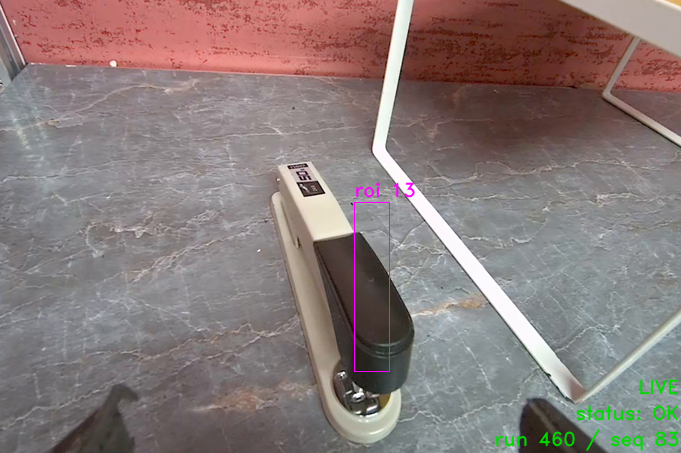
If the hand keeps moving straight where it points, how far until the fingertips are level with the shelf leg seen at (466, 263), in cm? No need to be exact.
About 15 centimeters.
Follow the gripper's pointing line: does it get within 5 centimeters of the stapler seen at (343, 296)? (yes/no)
Yes.
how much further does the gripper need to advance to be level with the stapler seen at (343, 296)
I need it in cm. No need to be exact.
About 7 centimeters.
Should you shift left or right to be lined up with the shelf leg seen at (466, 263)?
Right.
